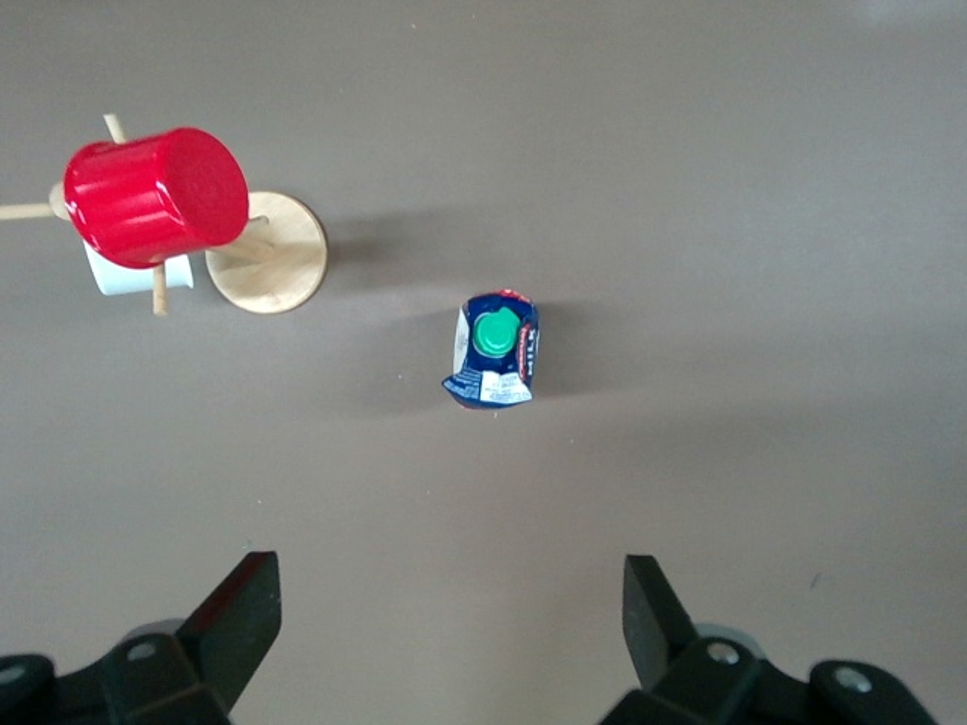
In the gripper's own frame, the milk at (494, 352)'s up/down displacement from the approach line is 5.1cm up.
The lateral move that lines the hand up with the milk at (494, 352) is 1.5cm right.
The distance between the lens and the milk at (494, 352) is 42.3cm.
